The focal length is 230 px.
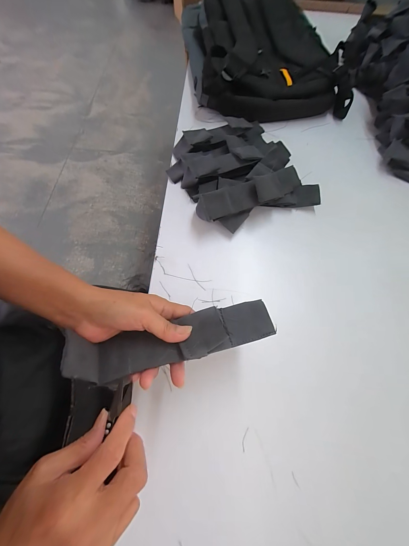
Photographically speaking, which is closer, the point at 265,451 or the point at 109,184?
the point at 265,451

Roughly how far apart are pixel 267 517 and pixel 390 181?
60.2cm

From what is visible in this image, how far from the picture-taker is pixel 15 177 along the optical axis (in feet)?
5.36

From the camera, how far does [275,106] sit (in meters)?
0.52

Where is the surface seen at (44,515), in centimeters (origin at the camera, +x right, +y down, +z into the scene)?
(-10.2, 15.2, 15.9)

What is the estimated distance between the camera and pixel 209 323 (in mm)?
250

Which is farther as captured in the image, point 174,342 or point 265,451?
point 265,451

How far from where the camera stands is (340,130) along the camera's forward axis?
0.55 meters

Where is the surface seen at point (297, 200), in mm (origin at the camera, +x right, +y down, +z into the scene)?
(176, -140, 438)

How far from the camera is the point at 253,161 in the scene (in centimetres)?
44.1

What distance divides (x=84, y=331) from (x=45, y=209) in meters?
1.61

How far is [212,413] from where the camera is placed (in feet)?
1.06

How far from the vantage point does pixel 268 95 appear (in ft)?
1.64

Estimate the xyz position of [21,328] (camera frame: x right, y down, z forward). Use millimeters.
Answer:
(-231, 69, 298)

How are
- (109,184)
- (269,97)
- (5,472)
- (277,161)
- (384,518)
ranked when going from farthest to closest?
(109,184) → (269,97) → (277,161) → (384,518) → (5,472)

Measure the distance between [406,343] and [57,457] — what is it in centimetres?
46.9

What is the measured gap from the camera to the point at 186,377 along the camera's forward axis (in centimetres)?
33.7

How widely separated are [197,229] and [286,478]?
36.4cm

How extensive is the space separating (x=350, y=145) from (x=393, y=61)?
9.12 inches

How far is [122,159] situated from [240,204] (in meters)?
1.57

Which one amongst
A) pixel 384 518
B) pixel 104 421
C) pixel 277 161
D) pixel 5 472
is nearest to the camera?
pixel 104 421

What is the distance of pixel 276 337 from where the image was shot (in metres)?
0.37

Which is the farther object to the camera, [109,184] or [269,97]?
[109,184]
